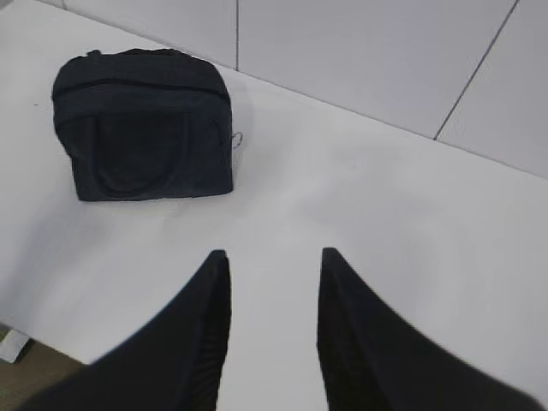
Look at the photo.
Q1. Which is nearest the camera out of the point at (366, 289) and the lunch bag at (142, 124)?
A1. point at (366, 289)

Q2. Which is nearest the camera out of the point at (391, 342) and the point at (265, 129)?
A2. point at (391, 342)

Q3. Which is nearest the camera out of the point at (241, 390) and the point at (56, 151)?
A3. point at (241, 390)

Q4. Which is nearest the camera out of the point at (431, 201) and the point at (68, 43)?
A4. point at (431, 201)

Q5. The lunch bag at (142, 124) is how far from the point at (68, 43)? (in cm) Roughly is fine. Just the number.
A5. 49

